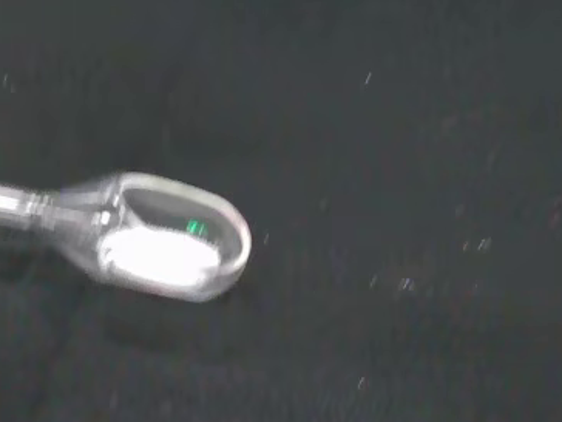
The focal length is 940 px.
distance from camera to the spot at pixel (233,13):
461 mm
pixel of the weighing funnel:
(102,237)
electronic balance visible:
0
